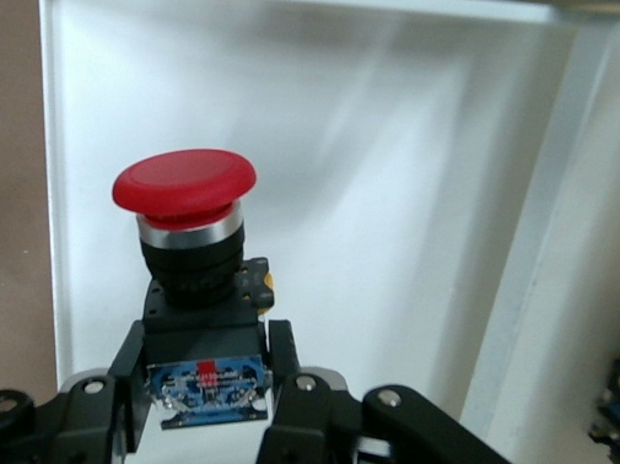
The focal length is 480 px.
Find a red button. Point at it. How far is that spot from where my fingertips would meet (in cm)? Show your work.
Where the fingertips would meet: at (211, 344), depth ≈ 16.4 cm
Red button: at (188, 188), depth ≈ 12.0 cm
Ahead = object depth − fingertip depth = 12.0 − 16.4 = -4.4 cm
Right of the fingertips ≈ -0.3 cm
Down from the fingertips ≈ -5.5 cm
Total distance = √(ahead² + right² + down²) = √((-4.4)² + (-0.3)² + (-5.5)²) = 7.0 cm
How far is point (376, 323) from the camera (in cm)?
24.7
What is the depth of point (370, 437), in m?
0.103
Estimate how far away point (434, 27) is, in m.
0.172
